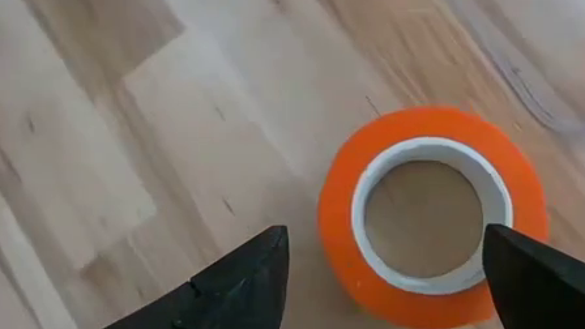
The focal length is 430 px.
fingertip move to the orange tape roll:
1.3 centimeters right, 2.4 centimeters up, 1.4 centimeters forward
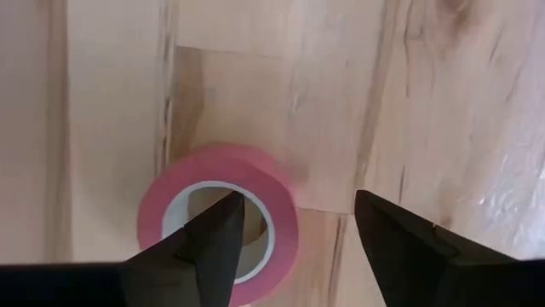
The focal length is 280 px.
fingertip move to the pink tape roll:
2.5 centimeters left, 1.7 centimeters up, 0.4 centimeters back
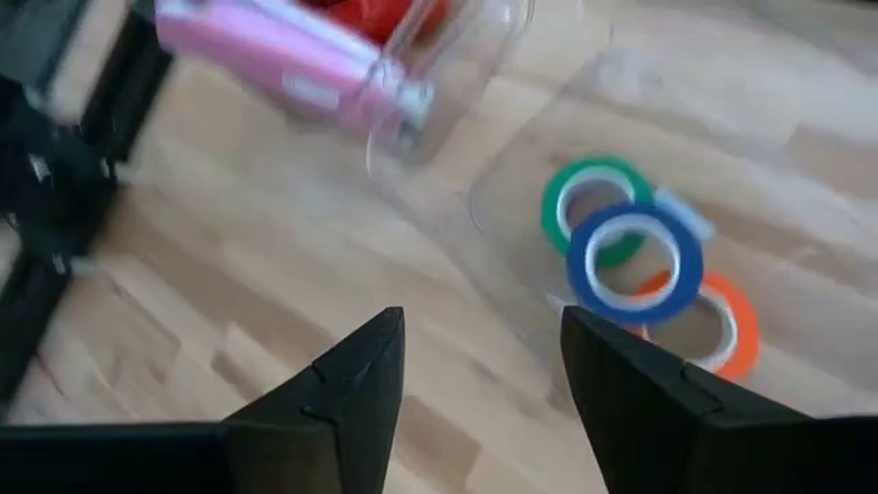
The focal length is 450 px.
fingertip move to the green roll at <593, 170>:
6.9 centimeters right, 0.9 centimeters up, 14.8 centimeters forward
